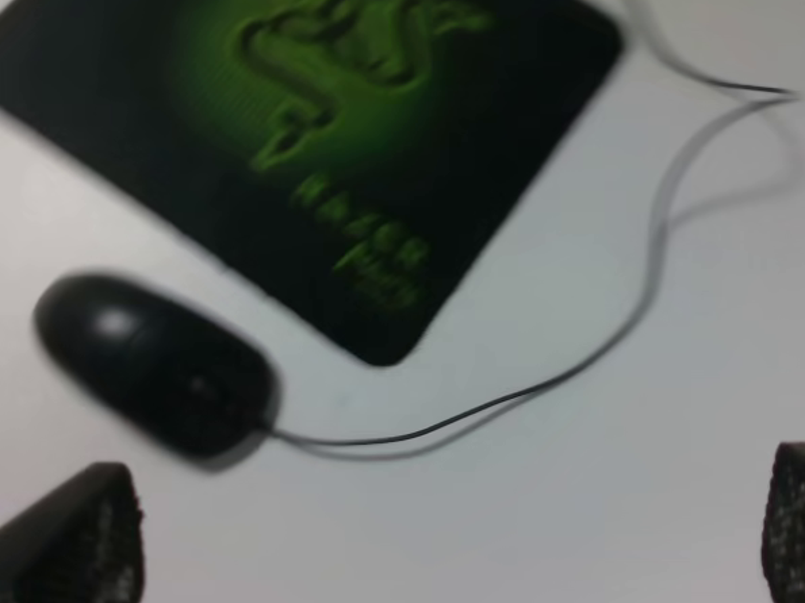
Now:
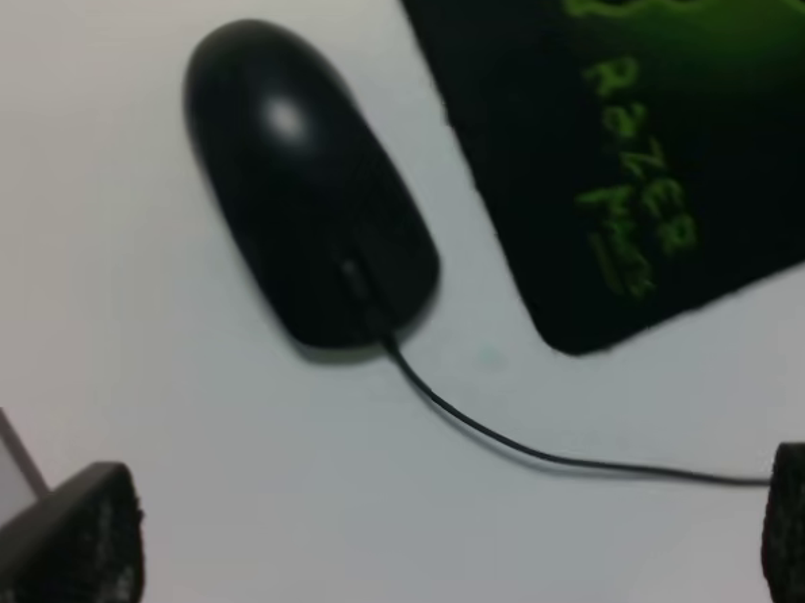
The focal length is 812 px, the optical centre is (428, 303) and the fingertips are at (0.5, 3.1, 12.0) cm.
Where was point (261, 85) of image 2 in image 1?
[86, 310]
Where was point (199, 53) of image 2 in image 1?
[37, 311]
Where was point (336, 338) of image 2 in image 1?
[221, 442]
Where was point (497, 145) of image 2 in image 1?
[265, 263]
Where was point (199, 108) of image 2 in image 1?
[54, 343]
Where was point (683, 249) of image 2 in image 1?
[424, 257]
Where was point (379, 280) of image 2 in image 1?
[223, 380]
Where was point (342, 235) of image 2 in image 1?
[181, 364]
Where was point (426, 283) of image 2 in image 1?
[258, 366]
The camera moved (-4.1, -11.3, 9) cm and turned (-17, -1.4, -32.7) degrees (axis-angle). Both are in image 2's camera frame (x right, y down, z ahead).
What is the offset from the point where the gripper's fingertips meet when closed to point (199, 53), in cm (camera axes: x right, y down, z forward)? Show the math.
Match in image 1: (37, 311)
Lens distortion: small
With the camera's turn undone = (37, 311) rotated by (17, 1.4, 32.7) degrees = (161, -150)
Parallax in y = -150 - 53 = -203 px
Pixels from centre = -150 - 303 = -453 px
Depth = (focal length · move down - pixels from centre · move ahead) / parallax = (812 · (-11.3) - (-453) · 9) / (-203) = (-9175.6 - (-4077)) / (-203) = -5098.6 / (-203) = 25.1 cm
Right of the camera = (x - centre x) · depth / focal length = (199 - 428) · 25.1 / 812 = -7.1 cm
Down from the camera = (y - centre y) · depth / focal length = (53 - 303) · 25.1 / 812 = -7.7 cm
Offset = (right, down, depth) - fingertips = (-7.1, -7.7, 25.1) - (0.5, 3.1, 12.0) = (-7.6, -10.8, 13.1) cm
Between the fingers? no
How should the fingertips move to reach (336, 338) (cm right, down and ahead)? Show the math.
Match in image 1: (221, 442)
Lens distortion: small
With the camera's turn undone = (221, 442) rotated by (17, 1.4, 32.7) degrees = (264, 82)
Parallax in y = 82 - 338 = -256 px
Pixels from centre = 82 - 303 = -221 px
Depth = (focal length · move down - pixels from centre · move ahead) / parallax = (812 · (-11.3) - (-221) · 9) / (-256) = (-9175.6 - (-1989)) / (-256) = -7186.6 / (-256) = 28.1 cm
Right of the camera = (x - centre x) · depth / focal length = (336 - 428) · 28.1 / 812 = -3.2 cm
Down from the camera = (y - centre y) · depth / focal length = (338 - 303) · 28.1 / 812 = 1.2 cm
Offset = (right, down, depth) - fingertips = (-3.2, 1.2, 28.1) - (0.5, 3.1, 12.0) = (-3.7, -1.9, 16.1) cm
Between the fingers? no
